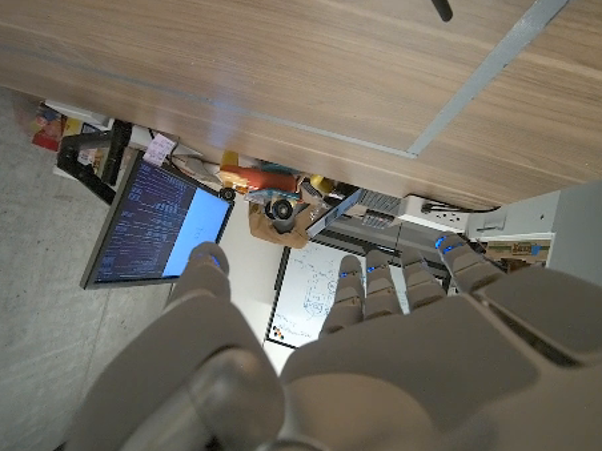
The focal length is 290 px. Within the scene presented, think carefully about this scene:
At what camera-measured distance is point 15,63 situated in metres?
0.611

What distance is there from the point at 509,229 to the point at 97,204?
2192 millimetres

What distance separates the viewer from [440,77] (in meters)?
0.281

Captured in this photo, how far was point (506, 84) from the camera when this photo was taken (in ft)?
0.862

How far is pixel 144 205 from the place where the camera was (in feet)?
2.910

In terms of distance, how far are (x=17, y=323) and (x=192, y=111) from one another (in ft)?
4.454

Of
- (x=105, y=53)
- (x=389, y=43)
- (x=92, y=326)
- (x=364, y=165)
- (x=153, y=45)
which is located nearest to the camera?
(x=389, y=43)

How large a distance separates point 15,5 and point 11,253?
1.169 metres

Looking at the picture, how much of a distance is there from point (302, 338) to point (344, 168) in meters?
1.822

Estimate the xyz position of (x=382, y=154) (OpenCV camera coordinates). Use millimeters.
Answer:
(140, -109, 503)

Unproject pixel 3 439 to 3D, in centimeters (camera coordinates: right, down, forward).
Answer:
(-132.8, 88.4, 131.2)

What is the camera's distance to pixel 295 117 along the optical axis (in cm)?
46.2

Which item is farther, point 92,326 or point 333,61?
point 92,326

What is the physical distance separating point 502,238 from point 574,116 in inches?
64.72

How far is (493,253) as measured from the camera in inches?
73.71

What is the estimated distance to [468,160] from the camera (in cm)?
42.3

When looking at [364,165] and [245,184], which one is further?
[245,184]

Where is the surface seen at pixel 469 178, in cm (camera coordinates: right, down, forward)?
(28.1, -7.0, 48.7)

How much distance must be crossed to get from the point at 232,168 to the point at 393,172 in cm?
48.1

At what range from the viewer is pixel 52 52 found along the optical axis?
0.509 meters

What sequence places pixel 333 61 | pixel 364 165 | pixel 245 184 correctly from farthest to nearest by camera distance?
pixel 245 184, pixel 364 165, pixel 333 61

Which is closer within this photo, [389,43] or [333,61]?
[389,43]

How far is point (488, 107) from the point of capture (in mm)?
299
